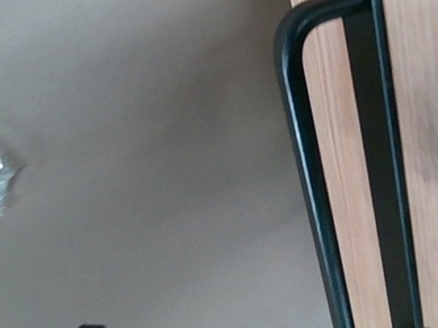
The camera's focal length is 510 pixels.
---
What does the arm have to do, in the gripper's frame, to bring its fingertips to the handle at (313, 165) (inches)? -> Should be 0.8 inches right, 1.5 inches up and 1.8 inches forward.
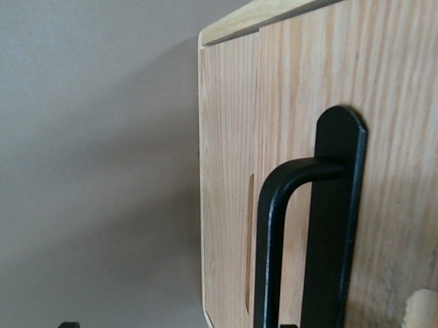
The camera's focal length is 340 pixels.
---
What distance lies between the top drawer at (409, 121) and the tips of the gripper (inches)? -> The top drawer at (409, 121) is 4.9 inches away.
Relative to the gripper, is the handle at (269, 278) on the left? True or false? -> false
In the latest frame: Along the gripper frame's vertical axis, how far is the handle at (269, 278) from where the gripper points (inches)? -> Looks like 1.0 inches up.
